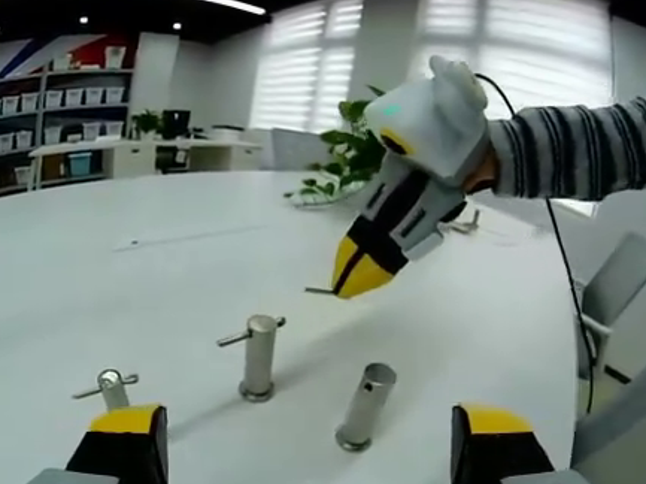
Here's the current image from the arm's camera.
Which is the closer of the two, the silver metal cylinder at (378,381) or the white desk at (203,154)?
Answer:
the silver metal cylinder
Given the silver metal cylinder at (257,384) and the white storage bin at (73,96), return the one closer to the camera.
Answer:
the silver metal cylinder
